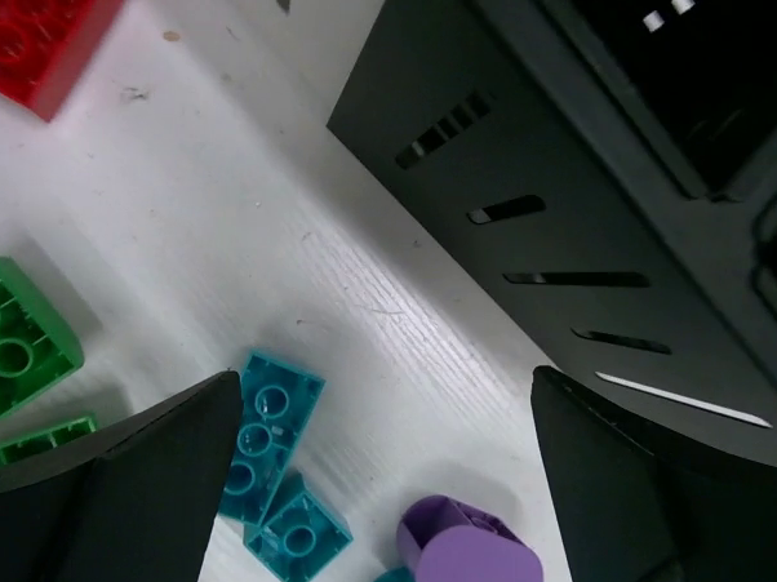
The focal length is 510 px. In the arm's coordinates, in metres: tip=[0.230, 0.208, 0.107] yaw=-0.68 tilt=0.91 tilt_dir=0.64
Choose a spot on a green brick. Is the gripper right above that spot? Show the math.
Green brick: at (35, 351)
Spot straight below the gripper: (338, 356)
Offset right in the picture: about -0.108 m
Offset up in the picture: about 0.008 m
Picture right, in the arm's axes = (cos(yaw), sin(yaw)) = (cos(-0.68), sin(-0.68)) = (0.778, -0.629)
Picture up, in the arm's axes = (-sin(yaw), cos(yaw)) = (0.629, 0.778)
Move = offset right * picture right + offset up * picture up = -0.108 * (0.778, -0.629) + 0.008 * (0.629, 0.778) = (-0.079, 0.074) m
New position = tip + move = (0.230, 0.208) + (-0.079, 0.074) = (0.151, 0.282) m
Length of the move = sqrt((-0.079)^2 + 0.074^2) = 0.108 m
Lined up (within 0.02 m)? 0.108 >= 0.02, so no
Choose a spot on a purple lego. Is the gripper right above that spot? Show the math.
Purple lego: at (474, 571)
Spot straight below the gripper: (338, 356)
Offset right in the picture: about 0.053 m
Offset up in the picture: about -0.091 m
Picture right, in the arm's axes = (cos(yaw), sin(yaw)) = (cos(-0.68), sin(-0.68)) = (0.778, -0.629)
Picture up, in the arm's axes = (-sin(yaw), cos(yaw)) = (0.629, 0.778)
Move = offset right * picture right + offset up * picture up = 0.053 * (0.778, -0.629) + (-0.091) * (0.629, 0.778) = (-0.016, -0.104) m
New position = tip + move = (0.230, 0.208) + (-0.016, -0.104) = (0.214, 0.104) m
Length of the move = sqrt((-0.016)^2 + (-0.104)^2) = 0.105 m
Lined up (within 0.02 m)? 0.105 >= 0.02, so no
